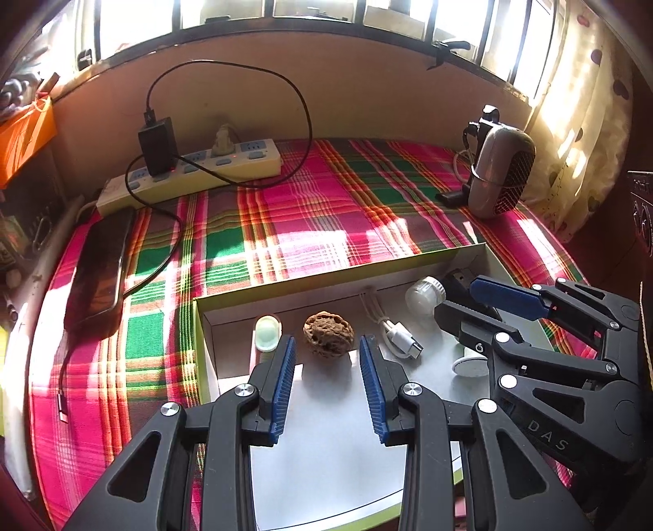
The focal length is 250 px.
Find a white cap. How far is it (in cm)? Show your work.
Location: (424, 290)
Opposite edges: (410, 312), (440, 282)
Span in pixels = sqrt((440 - 410)^2 + (312 - 282)^2) = 42 px
True span: about 3.1 cm
Depth = focal length * true span / span in pixels = 250 * 3.1 / 42 = 18.5 cm
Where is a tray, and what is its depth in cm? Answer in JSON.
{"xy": [367, 281], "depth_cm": 18.0}
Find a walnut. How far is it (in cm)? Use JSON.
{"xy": [328, 334], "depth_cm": 14.1}
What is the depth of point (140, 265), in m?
0.191
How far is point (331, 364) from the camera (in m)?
0.157
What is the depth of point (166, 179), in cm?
24.3
